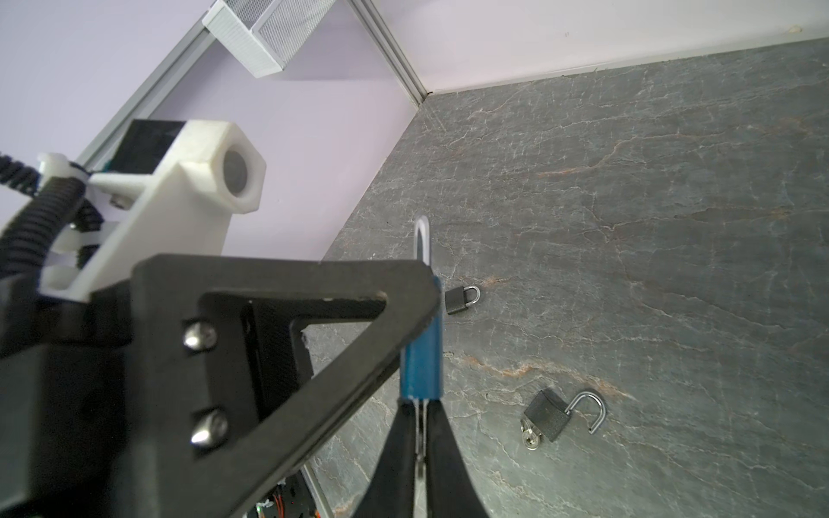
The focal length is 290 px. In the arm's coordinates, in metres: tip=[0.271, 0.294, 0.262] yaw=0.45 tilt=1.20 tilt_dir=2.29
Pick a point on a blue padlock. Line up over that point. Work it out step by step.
Blue padlock: at (422, 354)
Spot straight below the gripper: (416, 415)
Gap right in the picture ~ 0.012 m
Gap up in the picture ~ 0.012 m
Picture right, in the arm's axes = (cos(yaw), sin(yaw)) = (cos(0.45), sin(0.45)) = (0.900, 0.435)
Picture up, in the arm's axes = (-sin(yaw), cos(yaw)) = (-0.435, 0.900)
Move = gap right * picture right + gap up * picture up = 0.012 * (0.900, 0.435) + 0.012 * (-0.435, 0.900) = (0.006, 0.016) m
New position = tip + move = (0.271, 0.294) + (0.006, 0.016) = (0.277, 0.310) m
Length of the move = sqrt(0.006**2 + 0.016**2) = 0.017 m
Lined up to begin with (within 0.02 m)? 0.017 < 0.02, so yes
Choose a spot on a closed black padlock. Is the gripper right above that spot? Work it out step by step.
Closed black padlock: at (460, 299)
Spot straight below the gripper: (416, 415)
Gap right in the picture ~ -0.090 m (as if seen from straight overhead; perspective puts the point's pixel right of the landing spot)
Gap up in the picture ~ 0.171 m
Picture right, in the arm's axes = (cos(yaw), sin(yaw)) = (cos(0.45), sin(0.45)) = (0.900, 0.435)
Picture up, in the arm's axes = (-sin(yaw), cos(yaw)) = (-0.435, 0.900)
Move = gap right * picture right + gap up * picture up = -0.090 * (0.900, 0.435) + 0.171 * (-0.435, 0.900) = (-0.155, 0.115) m
New position = tip + move = (0.271, 0.294) + (-0.155, 0.115) = (0.116, 0.409) m
Length of the move = sqrt((-0.155)**2 + 0.115**2) = 0.193 m
Lined up (within 0.02 m)? 0.193 >= 0.02, so no
